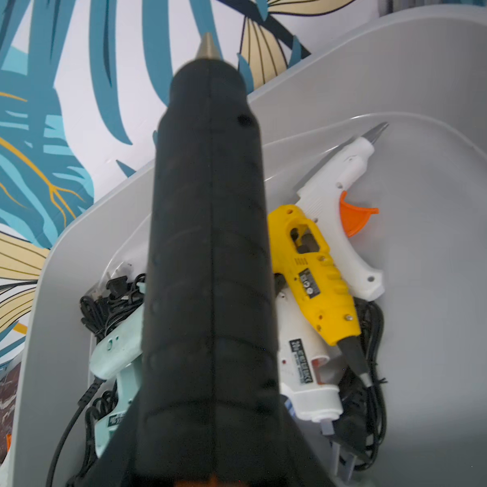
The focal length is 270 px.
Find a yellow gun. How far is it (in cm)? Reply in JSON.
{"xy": [312, 270], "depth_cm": 20.9}
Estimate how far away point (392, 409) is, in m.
0.192
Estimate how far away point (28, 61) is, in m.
0.235
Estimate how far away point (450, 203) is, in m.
0.209
